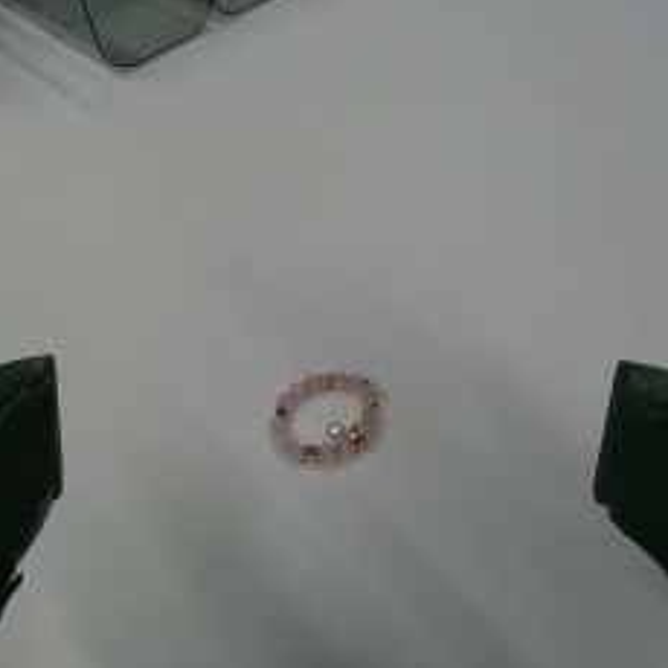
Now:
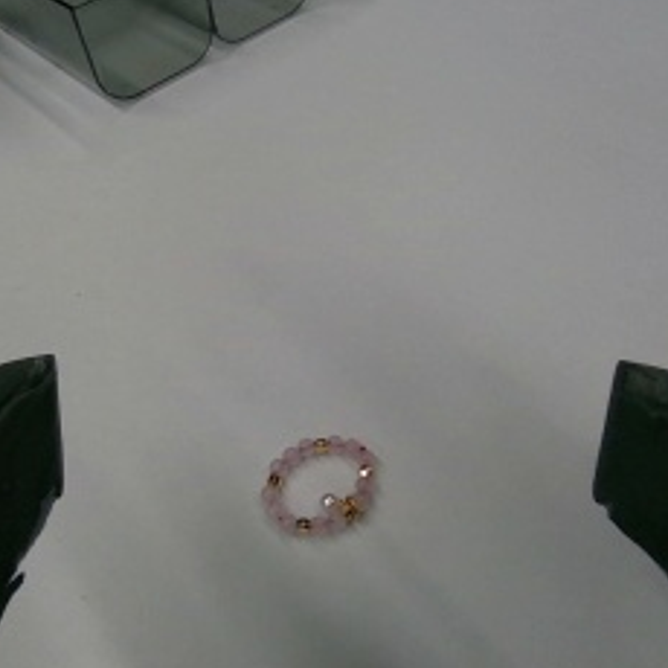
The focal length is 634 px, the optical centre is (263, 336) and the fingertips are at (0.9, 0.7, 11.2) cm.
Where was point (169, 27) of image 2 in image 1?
out of view
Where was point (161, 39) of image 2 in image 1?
[160, 10]
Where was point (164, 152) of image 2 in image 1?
[165, 117]
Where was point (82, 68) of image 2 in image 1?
[84, 36]
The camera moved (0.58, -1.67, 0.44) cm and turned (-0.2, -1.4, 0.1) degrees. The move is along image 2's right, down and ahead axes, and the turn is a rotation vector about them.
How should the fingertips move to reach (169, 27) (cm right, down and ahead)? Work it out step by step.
Same point in image 1: out of view, so can't triangulate
Estimated depth ≈ 26.6 cm
Right of the camera = (x − centre x) × depth / focal length = (169 − 263) × 26.6 / 634 = -3.9 cm
Down from the camera = (y − centre y) × depth / focal length = (27 − 336) × 26.6 / 634 = -13.0 cm
Offset = (right, down, depth) − fingertips = (-3.9, -13.0, 26.6) − (0.9, 0.7, 11.2) = (-4.8, -13.7, 15.4) cm
Between the fingers? no
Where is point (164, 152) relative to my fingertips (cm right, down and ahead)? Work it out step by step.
Same point in image 1: (165, 117)
Lens distortion: small
Without the rotation = (165, 117) rotated by (0.2, 1.4, -0.1) degrees = (180, 115)
Shift in y = 115 − 152 = -37 px
Pixels from centre = 115 − 336 = -221 px
Depth = (focal length × move down − pixels from centre × move ahead) / shift = (634 × (-1.67) − (-221) × 0.44) / (-37) = (-1058.78 − (-97.24)) / (-37) = -961.54 / (-37) = 26.0 cm
Right of the camera = (x − centre x) × depth / focal length = (164 − 263) × 26.0 / 634 = -4.1 cm
Down from the camera = (y − centre y) × depth / focal length = (152 − 336) × 26.0 / 634 = -7.5 cm
Offset = (right, down, depth) − fingertips = (-4.1, -7.5, 26.0) − (0.9, 0.7, 11.2) = (-5.0, -8.2, 14.8) cm
Between the fingers? no
